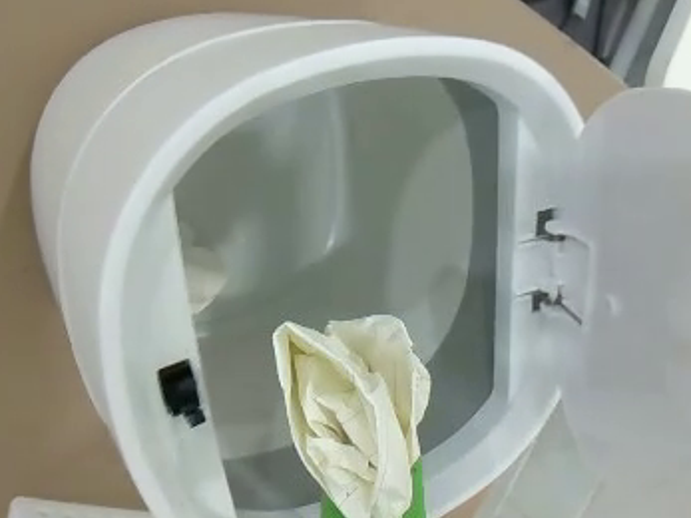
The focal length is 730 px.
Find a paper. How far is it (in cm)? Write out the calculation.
Position in the image: (353, 379)
Opposite edges: (295, 446), (420, 418)
Apparent size = √((420 - 295)² + (446 - 418)²) = 128 px
Physical size ≈ 2.2 cm
Distance = focal length × physical size / apparent size = 730 × 2.2 / 128 = 12.5 cm
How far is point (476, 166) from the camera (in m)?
0.214
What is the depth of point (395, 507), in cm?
11.9
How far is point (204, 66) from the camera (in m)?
0.141
